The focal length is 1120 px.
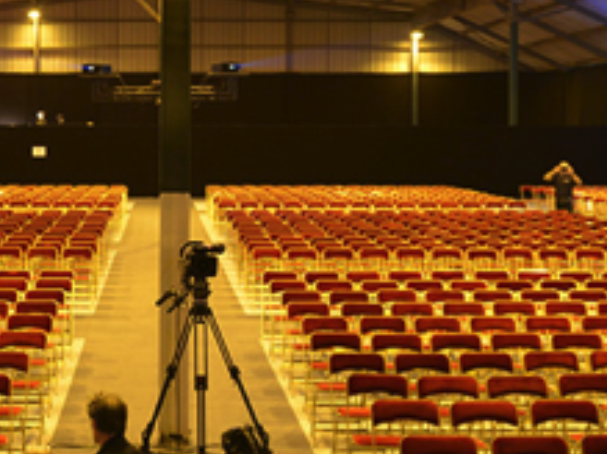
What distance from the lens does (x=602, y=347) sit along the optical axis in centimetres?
930

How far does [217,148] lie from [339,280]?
86.6 ft

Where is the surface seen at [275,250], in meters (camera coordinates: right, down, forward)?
(-0.40, 0.31, 15.28)

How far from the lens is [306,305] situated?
10.4m

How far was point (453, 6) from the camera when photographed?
39949 millimetres

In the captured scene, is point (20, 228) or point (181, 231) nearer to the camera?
point (181, 231)

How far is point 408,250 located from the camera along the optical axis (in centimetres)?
1625

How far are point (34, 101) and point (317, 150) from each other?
11214 mm

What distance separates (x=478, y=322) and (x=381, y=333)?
1.12 meters

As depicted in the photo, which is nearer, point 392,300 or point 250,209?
point 392,300

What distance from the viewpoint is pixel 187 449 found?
25.9 feet

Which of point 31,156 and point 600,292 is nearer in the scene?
point 600,292

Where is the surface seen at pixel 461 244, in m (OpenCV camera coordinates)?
(2.22, 0.24, 16.74)

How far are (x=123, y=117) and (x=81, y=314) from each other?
29.5m

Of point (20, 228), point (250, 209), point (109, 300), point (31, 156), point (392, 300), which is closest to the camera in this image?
point (392, 300)

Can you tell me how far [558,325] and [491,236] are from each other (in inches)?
299

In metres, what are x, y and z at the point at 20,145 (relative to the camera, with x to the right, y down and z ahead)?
(-9.30, -2.67, 35.90)

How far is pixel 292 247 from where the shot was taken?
15493 mm

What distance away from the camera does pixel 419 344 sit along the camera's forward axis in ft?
29.9

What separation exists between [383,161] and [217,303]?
24251mm

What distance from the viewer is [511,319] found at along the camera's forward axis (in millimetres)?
9943

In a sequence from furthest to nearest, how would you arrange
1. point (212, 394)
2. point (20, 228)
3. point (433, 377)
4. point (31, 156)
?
point (31, 156), point (20, 228), point (212, 394), point (433, 377)

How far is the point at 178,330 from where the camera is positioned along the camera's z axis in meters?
8.36
